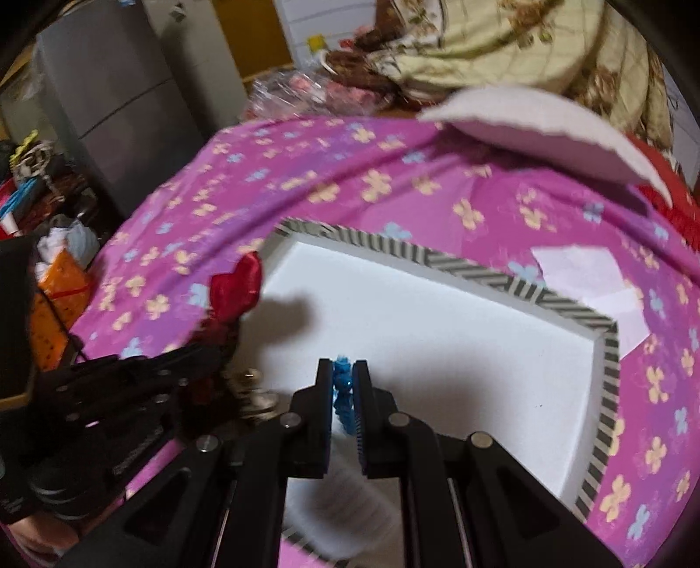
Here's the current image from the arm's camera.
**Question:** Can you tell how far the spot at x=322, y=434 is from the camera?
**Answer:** 7.3 cm.

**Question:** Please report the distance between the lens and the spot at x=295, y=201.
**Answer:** 32.7 cm.

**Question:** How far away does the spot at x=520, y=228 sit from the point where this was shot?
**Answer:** 24.1 cm.

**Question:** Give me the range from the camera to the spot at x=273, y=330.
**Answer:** 23.2 cm.

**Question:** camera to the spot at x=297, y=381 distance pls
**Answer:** 20.0 cm.

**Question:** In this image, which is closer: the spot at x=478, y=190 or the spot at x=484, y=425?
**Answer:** The spot at x=484, y=425.

